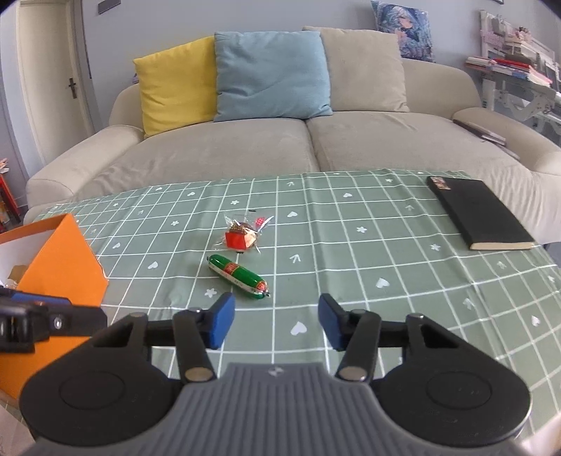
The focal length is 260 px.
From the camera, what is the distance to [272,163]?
0.568m

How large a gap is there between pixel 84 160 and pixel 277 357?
37.20 inches

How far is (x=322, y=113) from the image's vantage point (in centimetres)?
84.6

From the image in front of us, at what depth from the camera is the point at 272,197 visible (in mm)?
438

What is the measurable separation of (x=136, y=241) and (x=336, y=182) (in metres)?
0.358

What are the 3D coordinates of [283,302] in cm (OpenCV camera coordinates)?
(0.6, 6.7, 26.5)

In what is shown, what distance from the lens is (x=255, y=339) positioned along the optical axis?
0.764 feet

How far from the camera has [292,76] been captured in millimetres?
820

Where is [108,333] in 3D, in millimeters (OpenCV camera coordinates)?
(-56, 32, 70)

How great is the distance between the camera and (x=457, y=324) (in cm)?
21.3

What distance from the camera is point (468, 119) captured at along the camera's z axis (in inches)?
32.76

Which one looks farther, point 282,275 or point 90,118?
point 90,118

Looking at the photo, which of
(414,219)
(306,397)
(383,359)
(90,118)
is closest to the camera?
(306,397)

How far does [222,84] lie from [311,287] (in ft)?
2.981

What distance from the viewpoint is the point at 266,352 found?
0.729ft

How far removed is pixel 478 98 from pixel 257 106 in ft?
3.801

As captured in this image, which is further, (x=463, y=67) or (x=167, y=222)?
(x=463, y=67)

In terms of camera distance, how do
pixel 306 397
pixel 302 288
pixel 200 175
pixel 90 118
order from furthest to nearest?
1. pixel 90 118
2. pixel 200 175
3. pixel 302 288
4. pixel 306 397

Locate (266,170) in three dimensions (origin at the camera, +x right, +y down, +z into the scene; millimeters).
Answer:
(-24, -142, 547)

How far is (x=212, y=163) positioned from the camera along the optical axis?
595 mm

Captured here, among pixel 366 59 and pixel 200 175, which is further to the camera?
pixel 366 59

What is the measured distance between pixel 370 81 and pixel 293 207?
2.620ft

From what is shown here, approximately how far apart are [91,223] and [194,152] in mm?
335
